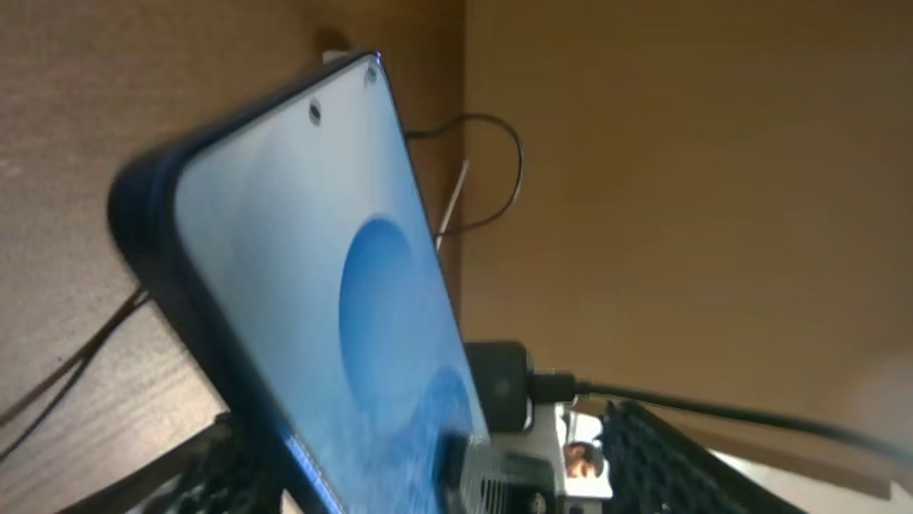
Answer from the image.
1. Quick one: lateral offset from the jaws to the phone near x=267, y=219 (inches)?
left by 0.9
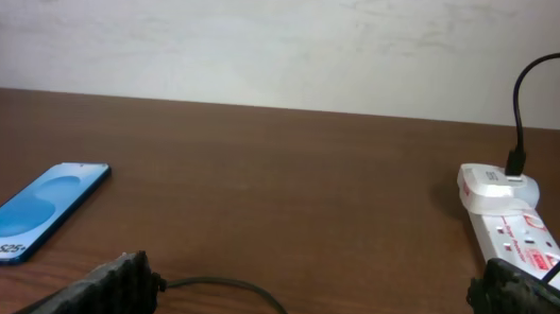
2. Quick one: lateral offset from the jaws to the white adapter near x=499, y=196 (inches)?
right by 6.9
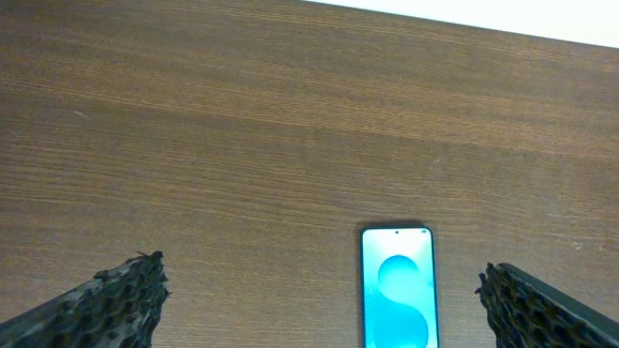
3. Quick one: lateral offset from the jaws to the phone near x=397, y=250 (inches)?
right by 2.7
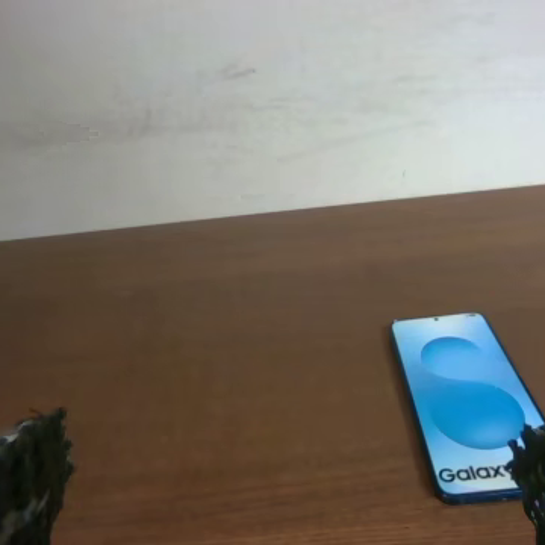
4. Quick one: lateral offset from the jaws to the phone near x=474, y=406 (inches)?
right by 4.3
